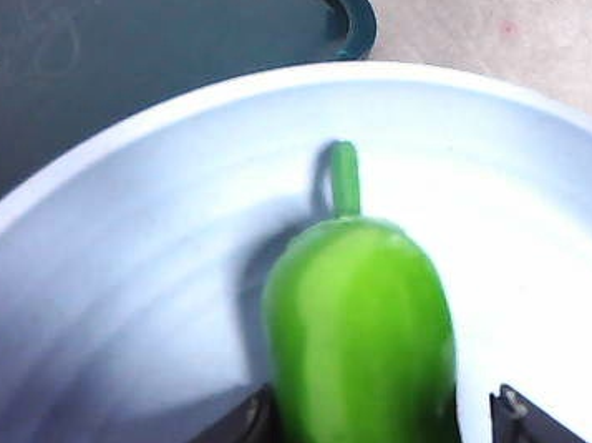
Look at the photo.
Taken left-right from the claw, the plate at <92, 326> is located five centimetres left.
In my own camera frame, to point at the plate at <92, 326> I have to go up.
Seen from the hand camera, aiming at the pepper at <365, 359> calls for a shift up.
